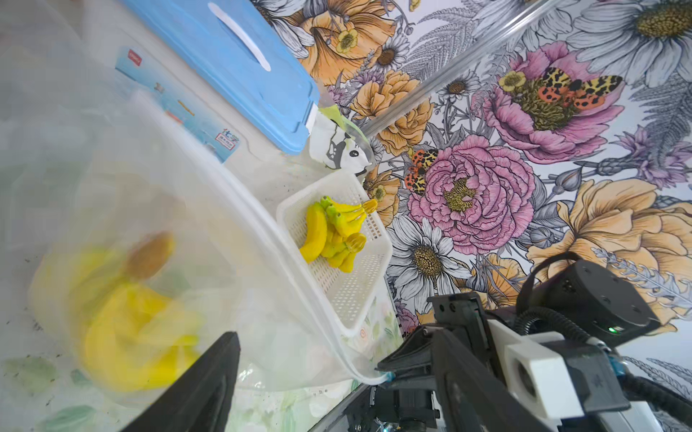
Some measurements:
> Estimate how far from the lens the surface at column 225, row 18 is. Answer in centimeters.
Somewhere near 38.1 cm.
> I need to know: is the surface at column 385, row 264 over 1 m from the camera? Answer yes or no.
no
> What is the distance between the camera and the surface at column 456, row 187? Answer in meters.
Estimated at 0.799 m.
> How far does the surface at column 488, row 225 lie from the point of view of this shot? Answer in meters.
Roughly 0.736 m from the viewpoint.
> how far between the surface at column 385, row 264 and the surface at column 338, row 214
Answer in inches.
It comes to 7.5 in.
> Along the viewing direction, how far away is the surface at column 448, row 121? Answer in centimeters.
Close to 82.9 cm.
